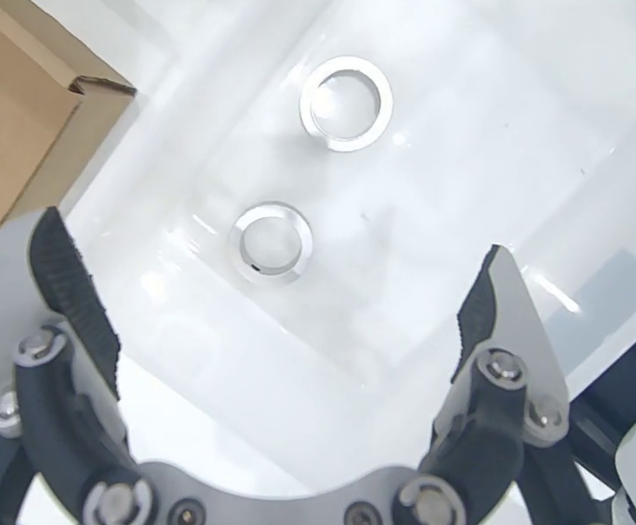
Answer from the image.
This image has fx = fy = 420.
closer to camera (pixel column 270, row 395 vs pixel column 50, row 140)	pixel column 50, row 140
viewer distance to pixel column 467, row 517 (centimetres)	6.6
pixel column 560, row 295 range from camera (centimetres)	27.1
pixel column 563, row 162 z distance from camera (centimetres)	24.6
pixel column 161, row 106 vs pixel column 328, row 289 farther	pixel column 328, row 289
